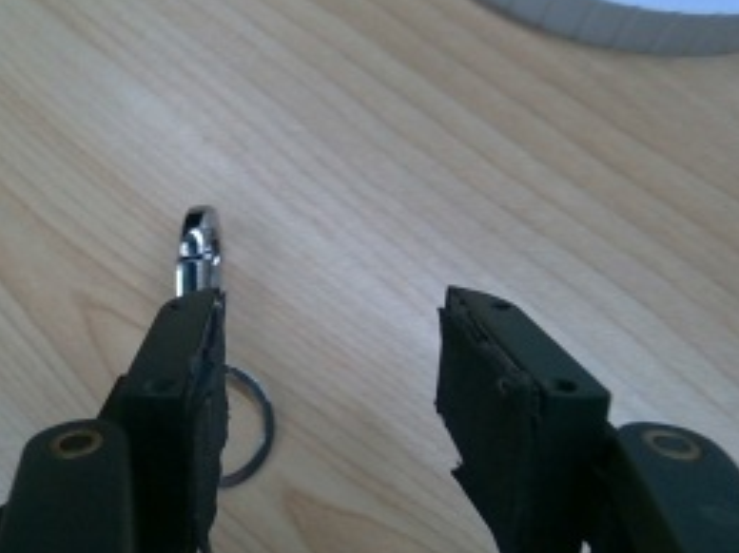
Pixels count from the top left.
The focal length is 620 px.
sensor-to-point <477, 280> distance ... 0.16 m
depth to point <552, 126> ... 0.18 m
sensor-to-point <87, 423> distance ... 0.07 m
point <18, 232> z-depth ... 0.16 m
distance from camera to point <512, 414> ... 0.08 m
estimated depth of point <181, 55> ... 0.18 m
